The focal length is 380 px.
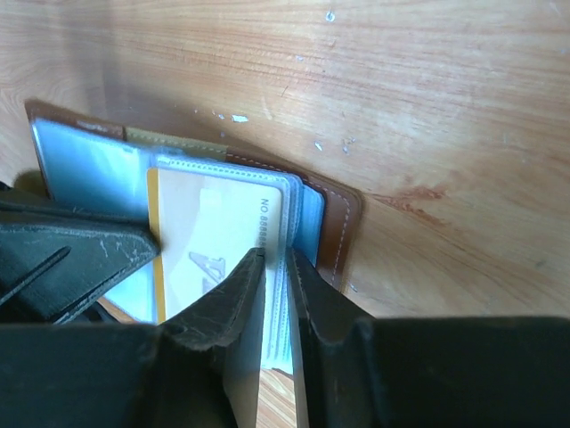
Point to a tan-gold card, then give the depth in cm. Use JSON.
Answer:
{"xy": [204, 237], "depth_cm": 15.4}

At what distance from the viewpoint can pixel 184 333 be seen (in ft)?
0.230

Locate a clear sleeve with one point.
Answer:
(296, 205)

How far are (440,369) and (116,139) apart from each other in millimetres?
150

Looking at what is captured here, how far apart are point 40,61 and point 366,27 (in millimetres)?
239

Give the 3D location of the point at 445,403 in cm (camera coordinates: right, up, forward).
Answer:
(1.3, -1.5, 3.0)

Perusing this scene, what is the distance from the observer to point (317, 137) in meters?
0.131

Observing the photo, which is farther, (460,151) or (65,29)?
(65,29)

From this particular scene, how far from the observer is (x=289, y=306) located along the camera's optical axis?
5.41 inches

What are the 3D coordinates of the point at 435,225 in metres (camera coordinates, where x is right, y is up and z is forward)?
(0.045, -0.003, 0.115)

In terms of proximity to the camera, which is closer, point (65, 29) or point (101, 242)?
point (101, 242)

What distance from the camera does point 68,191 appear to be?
0.556 ft

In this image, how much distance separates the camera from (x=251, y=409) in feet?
0.298

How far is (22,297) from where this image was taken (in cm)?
16.5

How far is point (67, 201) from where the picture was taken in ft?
0.570

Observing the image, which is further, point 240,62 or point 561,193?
point 240,62

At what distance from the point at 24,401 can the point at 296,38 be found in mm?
119

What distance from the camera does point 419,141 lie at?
10.9 centimetres

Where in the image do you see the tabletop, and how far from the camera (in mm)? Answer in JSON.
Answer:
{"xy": [484, 134], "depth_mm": 98}
